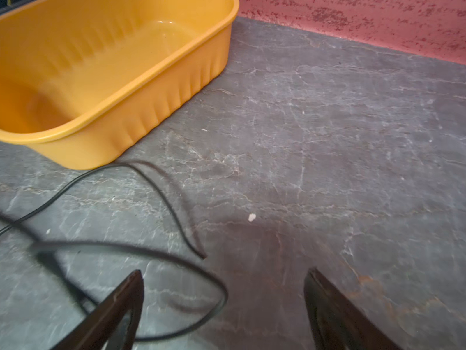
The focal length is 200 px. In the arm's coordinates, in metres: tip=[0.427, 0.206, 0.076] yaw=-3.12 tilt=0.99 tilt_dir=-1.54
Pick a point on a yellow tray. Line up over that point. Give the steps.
Yellow tray: pixel (171, 87)
Spot straight below the gripper: (220, 285)
Error right in the image ≈ -0.044 m
Error up in the image ≈ 0.149 m
Image right, in the arm's axes = (cos(yaw), sin(yaw)) = (cos(-3.12), sin(-3.12)) = (-1.000, -0.022)
Image up, in the arm's axes = (-sin(yaw), cos(yaw)) = (0.022, -1.000)
Move = error right · image right + error up · image up = -0.044 · (-1.000, -0.022) + 0.149 · (0.022, -1.000) = (0.047, -0.148) m
Goal = tip + move = (0.427, 0.206) + (0.047, -0.148) = (0.474, 0.058) m
Length of the move = √(0.047² + (-0.148)²) = 0.155 m
Lined up before moving (within 0.02 m)? 0.155 ≥ 0.02, so no
